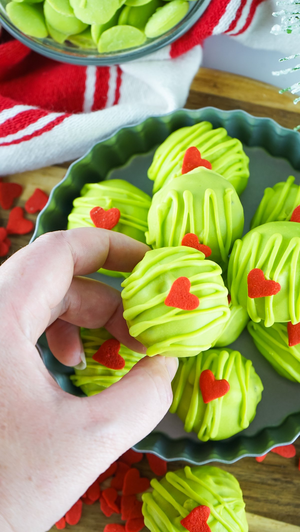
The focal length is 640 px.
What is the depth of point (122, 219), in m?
0.285
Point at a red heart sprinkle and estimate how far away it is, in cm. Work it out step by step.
Position in the image: (261, 285)
Endpoints: (247, 277), (277, 293)
Size in the image = sqrt((277 - 247)**2 + (293 - 277)**2) = 34 px
Actual size ~ 1.3 cm
Depth = focal length * actual size / size in the image = 640 * 1.3 / 34 = 24.5 cm
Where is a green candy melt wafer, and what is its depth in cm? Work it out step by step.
Position in the image: (120, 39)
Endpoints: (98, 43), (144, 34)
Size in the image = sqrt((144 - 98)**2 + (43 - 34)**2) = 47 px
Actual size ~ 2.1 cm
Depth = focal length * actual size / size in the image = 640 * 2.1 / 47 = 28.6 cm
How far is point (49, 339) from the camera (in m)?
0.278
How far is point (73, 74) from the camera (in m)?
0.316
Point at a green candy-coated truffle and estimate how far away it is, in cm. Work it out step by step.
Position in the image: (175, 319)
Endpoints: (167, 248), (181, 355)
Size in the image = sqrt((181 - 167)**2 + (355 - 248)**2) = 108 px
Actual size ~ 3.8 cm
Depth = focal length * actual size / size in the image = 640 * 3.8 / 108 = 22.5 cm
